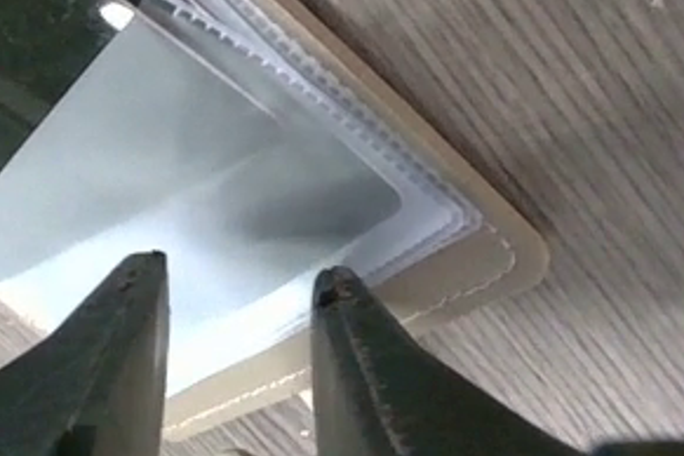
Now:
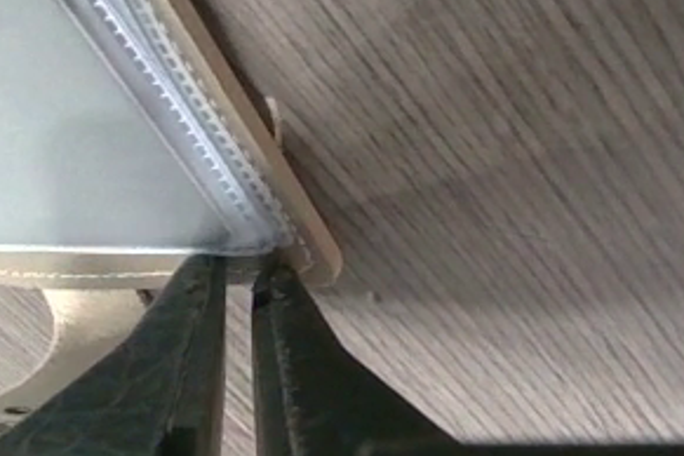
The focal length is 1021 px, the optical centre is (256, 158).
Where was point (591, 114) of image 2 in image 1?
[532, 101]
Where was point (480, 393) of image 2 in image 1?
hidden
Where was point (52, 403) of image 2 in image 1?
on the gripper
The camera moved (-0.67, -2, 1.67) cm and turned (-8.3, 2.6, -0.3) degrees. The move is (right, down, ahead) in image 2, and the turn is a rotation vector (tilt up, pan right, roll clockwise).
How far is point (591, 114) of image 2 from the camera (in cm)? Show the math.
In image 1: (532, 101)
Lens distortion: small
Without the rotation = (532, 101) rotated by (8.3, -2.6, 0.3) degrees = (488, -47)
Shift in y = -47 − 114 = -161 px
Pixels from centre = -47 − 158 = -205 px
Depth = (focal length × move down − pixels from centre × move ahead) ÷ shift = (1021 × (-2) − (-205) × 1.67) ÷ (-161) = (-2042 − (-342.35)) ÷ (-161) = -1699.65 ÷ (-161) = 10.6 cm
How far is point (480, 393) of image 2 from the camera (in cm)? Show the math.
In image 1: hidden, so can't triangulate
Depth ≈ 15.4 cm
